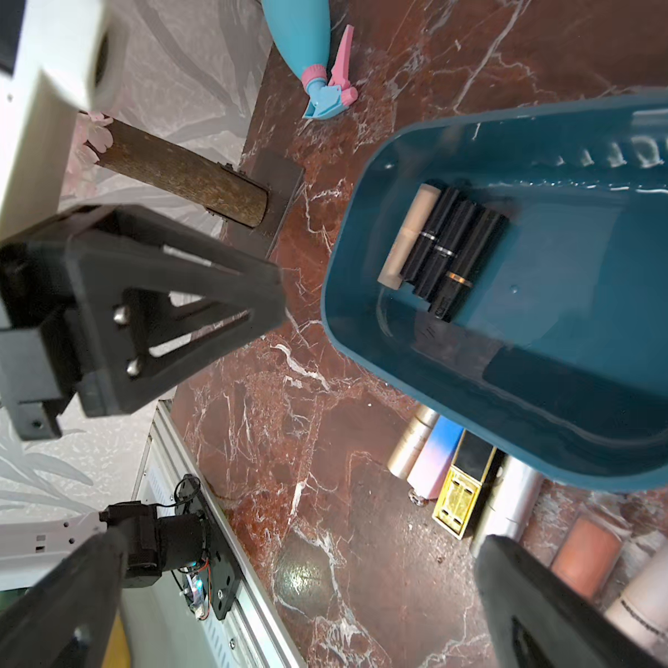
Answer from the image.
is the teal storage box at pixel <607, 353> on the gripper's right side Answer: Yes
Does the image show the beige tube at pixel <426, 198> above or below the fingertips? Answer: Above
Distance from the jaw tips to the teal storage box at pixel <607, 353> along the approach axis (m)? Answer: 0.127 metres
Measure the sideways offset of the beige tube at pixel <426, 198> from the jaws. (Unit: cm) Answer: Right: 10.4 centimetres
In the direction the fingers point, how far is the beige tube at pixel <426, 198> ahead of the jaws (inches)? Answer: 10.2 inches
